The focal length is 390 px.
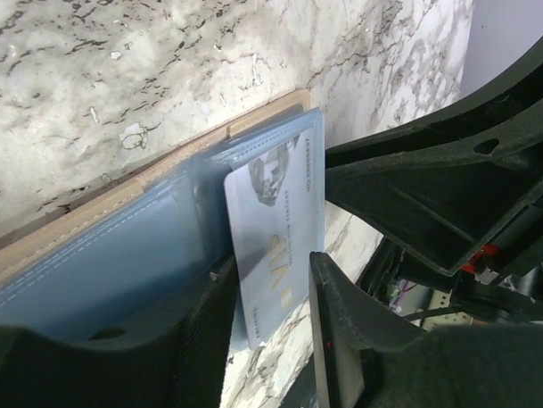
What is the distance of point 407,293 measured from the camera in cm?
52.8

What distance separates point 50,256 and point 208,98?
0.069 m

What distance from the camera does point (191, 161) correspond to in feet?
0.407

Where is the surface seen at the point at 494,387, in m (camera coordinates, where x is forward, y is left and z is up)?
(0.030, -0.018, -0.015)

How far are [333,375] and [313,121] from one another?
10.2cm

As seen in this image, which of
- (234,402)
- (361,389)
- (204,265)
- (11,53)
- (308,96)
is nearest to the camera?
(361,389)

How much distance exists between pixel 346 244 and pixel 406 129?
0.122 meters

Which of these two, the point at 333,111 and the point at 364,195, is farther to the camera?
the point at 333,111

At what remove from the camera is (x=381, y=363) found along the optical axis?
0.047 metres

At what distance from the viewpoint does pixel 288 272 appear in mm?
176

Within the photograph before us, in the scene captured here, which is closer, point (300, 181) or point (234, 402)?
point (300, 181)

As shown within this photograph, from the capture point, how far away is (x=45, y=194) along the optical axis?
9.3 centimetres

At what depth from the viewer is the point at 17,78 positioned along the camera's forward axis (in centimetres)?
8.2

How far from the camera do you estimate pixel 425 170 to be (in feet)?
0.544

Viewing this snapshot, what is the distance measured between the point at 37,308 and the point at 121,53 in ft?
0.210

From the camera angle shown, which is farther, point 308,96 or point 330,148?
point 330,148

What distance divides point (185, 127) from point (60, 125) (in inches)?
1.58

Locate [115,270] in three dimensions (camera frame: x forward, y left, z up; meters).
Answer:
(0.103, 0.041, -0.017)

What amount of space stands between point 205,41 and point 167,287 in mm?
78

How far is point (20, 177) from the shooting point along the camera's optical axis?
0.087m

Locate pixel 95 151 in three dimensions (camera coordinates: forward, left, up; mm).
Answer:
(101, 45, 13)

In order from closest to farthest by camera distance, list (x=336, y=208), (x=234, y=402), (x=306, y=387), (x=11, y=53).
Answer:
1. (x=11, y=53)
2. (x=234, y=402)
3. (x=336, y=208)
4. (x=306, y=387)

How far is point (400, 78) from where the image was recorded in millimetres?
299
